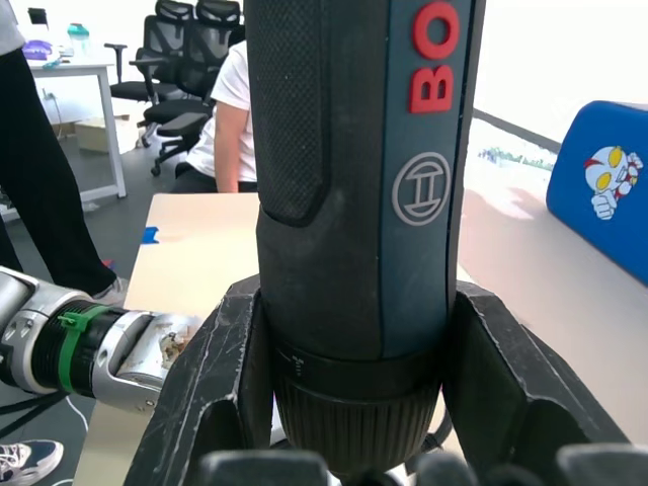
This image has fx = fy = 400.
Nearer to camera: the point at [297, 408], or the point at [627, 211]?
the point at [297, 408]
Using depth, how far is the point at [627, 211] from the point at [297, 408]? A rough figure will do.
606 millimetres
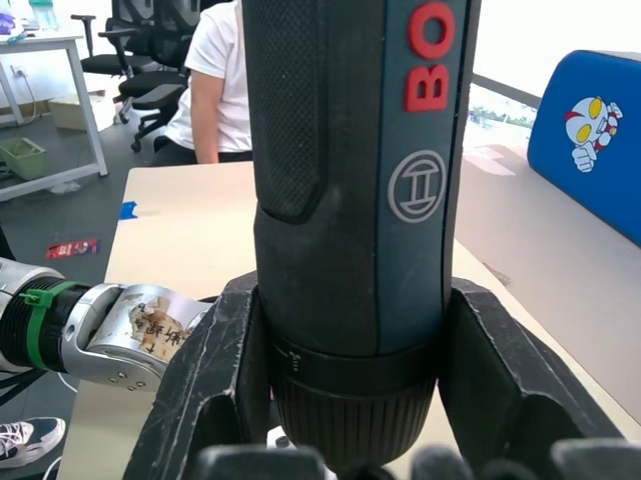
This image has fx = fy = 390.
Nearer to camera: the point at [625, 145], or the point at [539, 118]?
the point at [625, 145]
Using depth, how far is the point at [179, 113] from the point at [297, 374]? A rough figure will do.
1262 millimetres
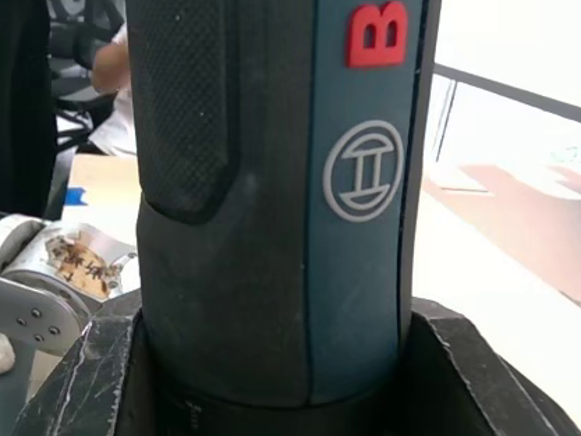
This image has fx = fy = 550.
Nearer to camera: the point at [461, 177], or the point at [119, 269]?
the point at [119, 269]
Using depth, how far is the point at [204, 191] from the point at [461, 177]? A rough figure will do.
682 millimetres
